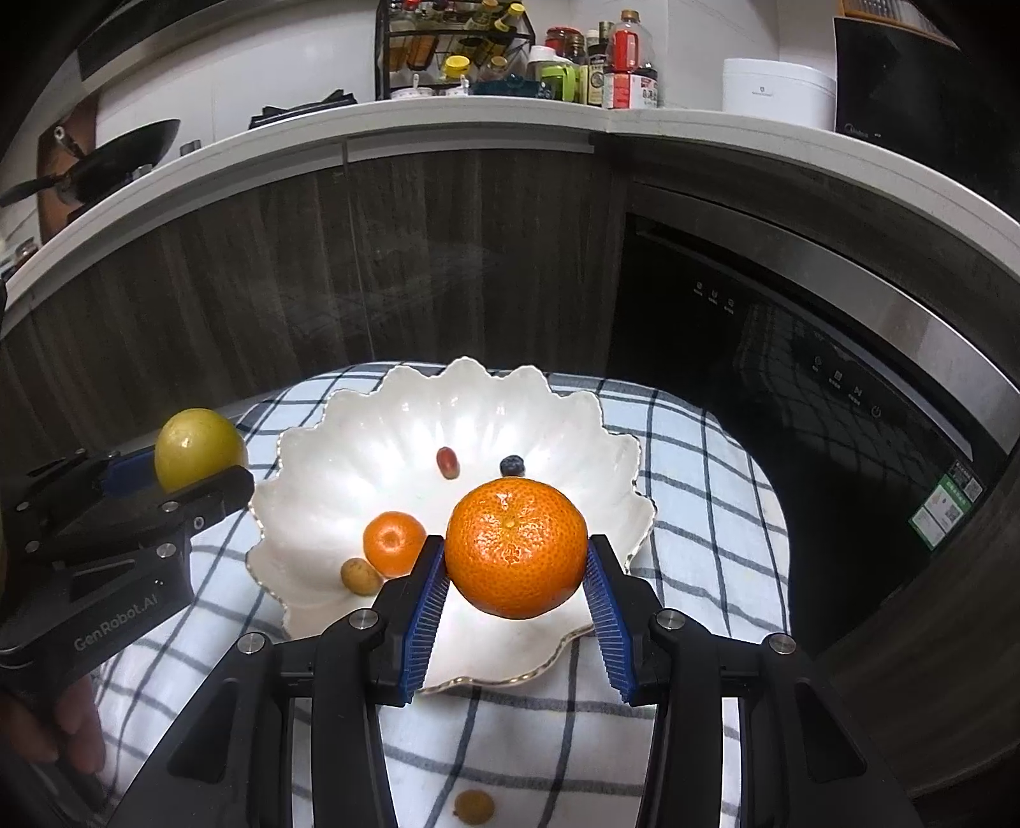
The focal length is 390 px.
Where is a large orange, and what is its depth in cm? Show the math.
Location: (515, 553)
Edges: (445, 541), (586, 555)
Size in the image = √((586 - 445)² + (555 - 541)²) = 142 px
Physical size ≈ 4.0 cm
Depth = focal length · physical size / size in the image = 390 · 4.0 / 142 = 11.0 cm
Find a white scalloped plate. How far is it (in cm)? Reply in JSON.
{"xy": [366, 461], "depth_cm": 33.3}
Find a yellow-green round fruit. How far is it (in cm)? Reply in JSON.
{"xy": [199, 444], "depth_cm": 12.5}
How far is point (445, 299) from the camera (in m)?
0.552
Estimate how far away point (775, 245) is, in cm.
30.8
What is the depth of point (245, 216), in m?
0.352
